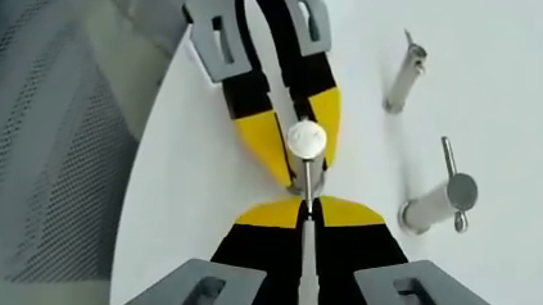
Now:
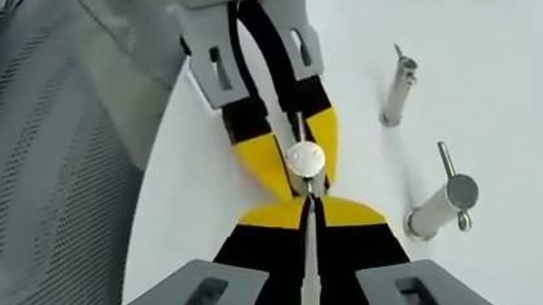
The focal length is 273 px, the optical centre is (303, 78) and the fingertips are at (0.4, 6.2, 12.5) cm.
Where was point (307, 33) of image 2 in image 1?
[316, 7]
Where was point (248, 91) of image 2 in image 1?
[251, 65]
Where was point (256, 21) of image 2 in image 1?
out of view
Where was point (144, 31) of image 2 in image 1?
out of view
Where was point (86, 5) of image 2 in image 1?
out of view
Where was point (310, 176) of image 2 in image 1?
[309, 157]
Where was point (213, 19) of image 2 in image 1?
out of view
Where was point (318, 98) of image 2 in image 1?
[324, 76]
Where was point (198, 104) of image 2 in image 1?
[198, 76]
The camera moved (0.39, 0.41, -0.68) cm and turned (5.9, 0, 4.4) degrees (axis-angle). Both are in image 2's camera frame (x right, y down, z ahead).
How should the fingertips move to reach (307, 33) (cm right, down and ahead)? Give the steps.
Match in image 1: (316, 7)
Lens distortion: small
Corrected for the turn = (316, 7) rotated by (-5.9, 0, -4.4) degrees = (311, 36)
Parallax in x = 311 - 307 = 4 px, too small to triangulate
Depth ~ 17.2 cm
Right of the camera = (x - centre x) * depth / focal length = (307 - 303) * 17.2 / 273 = 0.3 cm
Down from the camera = (y - centre y) * depth / focal length = (33 - 78) * 17.2 / 273 = -2.8 cm
From the fingertips = (right, down, depth) - fingertips = (0.3, -2.8, 17.2) - (0.4, 6.2, 12.5) = (-0.1, -9.0, 4.7) cm
Between the fingers? no
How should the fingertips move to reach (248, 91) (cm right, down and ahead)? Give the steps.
Match in image 1: (251, 65)
Lens distortion: small
Corrected for the turn = (251, 65) rotated by (-5.9, 0, -4.4) degrees = (251, 97)
Parallax in y = 97 - 91 = 6 px, too small to triangulate
Depth ~ 14.7 cm
Right of the camera = (x - centre x) * depth / focal length = (248 - 303) * 14.7 / 273 = -3.0 cm
Down from the camera = (y - centre y) * depth / focal length = (91 - 78) * 14.7 / 273 = 0.7 cm
From the fingertips = (right, down, depth) - fingertips = (-3.0, 0.7, 14.7) - (0.4, 6.2, 12.5) = (-3.4, -5.5, 2.2) cm
Between the fingers? no
